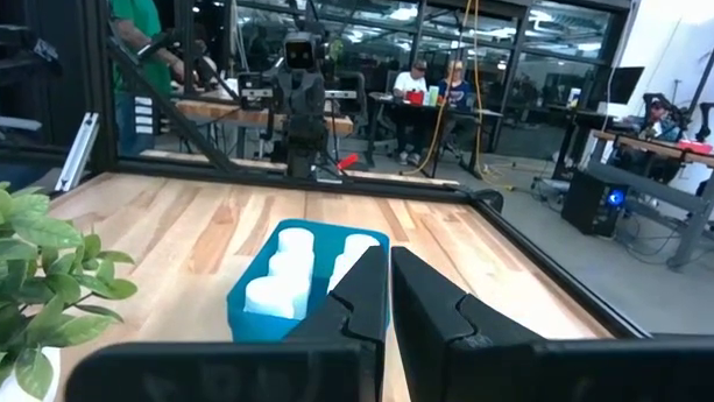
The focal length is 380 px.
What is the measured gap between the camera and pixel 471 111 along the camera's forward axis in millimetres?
4428

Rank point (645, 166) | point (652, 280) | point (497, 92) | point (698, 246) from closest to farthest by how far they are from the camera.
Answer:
point (652, 280) < point (698, 246) < point (645, 166) < point (497, 92)

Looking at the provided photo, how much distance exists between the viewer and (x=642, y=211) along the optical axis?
10.538 ft

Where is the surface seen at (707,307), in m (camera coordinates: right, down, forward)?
(2.235, 0.675, 2.363)

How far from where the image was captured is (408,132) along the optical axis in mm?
4485

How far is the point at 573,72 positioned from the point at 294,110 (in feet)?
17.151

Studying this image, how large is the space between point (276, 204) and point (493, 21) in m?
4.760

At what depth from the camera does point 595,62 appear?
467.1cm

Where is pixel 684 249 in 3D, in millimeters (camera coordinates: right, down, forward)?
(2462, 367, 2786)

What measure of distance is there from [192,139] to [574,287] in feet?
2.205

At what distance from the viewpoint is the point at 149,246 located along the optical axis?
47.7cm

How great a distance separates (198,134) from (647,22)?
5409mm

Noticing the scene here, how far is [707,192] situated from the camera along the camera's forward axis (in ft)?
8.767

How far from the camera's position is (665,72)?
4.126 metres

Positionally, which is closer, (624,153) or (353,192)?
(353,192)

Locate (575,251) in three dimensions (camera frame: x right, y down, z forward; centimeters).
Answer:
(170.8, 38.9, 291.0)

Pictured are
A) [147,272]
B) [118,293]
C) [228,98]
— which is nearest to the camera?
[118,293]

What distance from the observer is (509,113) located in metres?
4.832

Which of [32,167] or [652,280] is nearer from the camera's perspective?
[32,167]

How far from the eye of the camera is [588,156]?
151.38 inches

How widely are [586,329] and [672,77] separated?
5.096 meters

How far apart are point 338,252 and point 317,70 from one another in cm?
28.7

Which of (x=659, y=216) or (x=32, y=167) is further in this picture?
(x=659, y=216)
